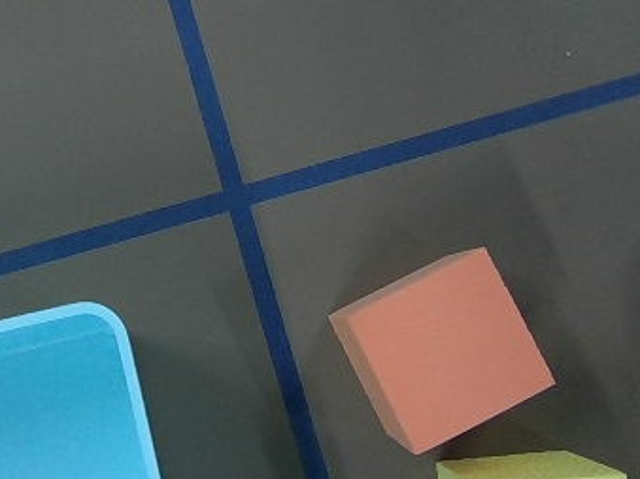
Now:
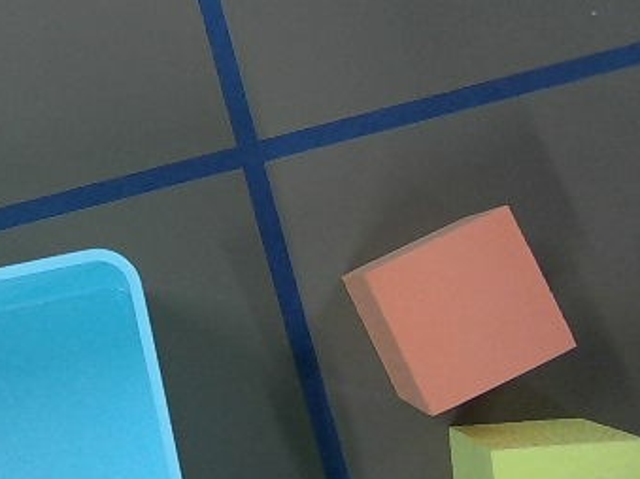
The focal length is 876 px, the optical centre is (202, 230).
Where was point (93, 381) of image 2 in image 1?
[87, 424]
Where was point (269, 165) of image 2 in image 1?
[254, 208]
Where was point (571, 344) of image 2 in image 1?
[550, 381]
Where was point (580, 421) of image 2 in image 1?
[564, 454]
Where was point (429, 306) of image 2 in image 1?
[411, 347]
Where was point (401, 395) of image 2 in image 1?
[388, 433]
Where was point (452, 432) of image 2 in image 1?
[438, 468]
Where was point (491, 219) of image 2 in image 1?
[469, 260]
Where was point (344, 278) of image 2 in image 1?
[330, 318]
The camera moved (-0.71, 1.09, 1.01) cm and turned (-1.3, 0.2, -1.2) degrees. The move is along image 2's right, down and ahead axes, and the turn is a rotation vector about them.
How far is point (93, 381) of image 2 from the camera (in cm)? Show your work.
Match in image 1: (87, 424)
Lens distortion: small
Without the rotation = (87, 424) rotated by (1.3, -0.2, 1.2) degrees = (81, 401)
Parallax in y = 401 - 381 = 20 px
Pixels from centre = 401 - 230 = 171 px
Depth = (focal length · move down - pixels from centre · move ahead) / parallax = (876 · 1.09 - 171 · 1.01) / 20 = (954.84 - 172.71) / 20 = 782.13 / 20 = 39.1 cm
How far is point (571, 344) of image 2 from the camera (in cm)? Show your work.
Match in image 1: (550, 381)
Lens distortion: small
Without the rotation = (550, 381) rotated by (1.3, -0.2, 1.2) degrees = (542, 368)
Parallax in x = 542 - 571 = -29 px
Pixels from centre = 542 - 202 = 340 px
Depth = (focal length · move right - pixels from centre · move ahead) / parallax = (876 · (-0.71) - 340 · 1.01) / (-29) = (-621.96 - 343.4) / (-29) = -965.36 / (-29) = 33.3 cm
